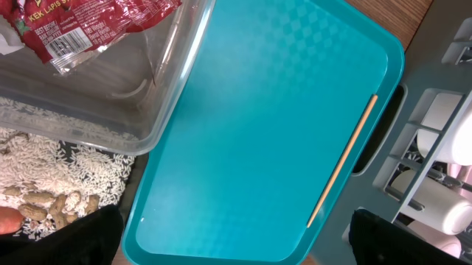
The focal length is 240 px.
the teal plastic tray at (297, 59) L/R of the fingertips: Right.
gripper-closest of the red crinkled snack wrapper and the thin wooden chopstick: The red crinkled snack wrapper.
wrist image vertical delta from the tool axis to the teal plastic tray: Up by 2.2cm.
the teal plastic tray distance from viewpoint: 30.9cm.
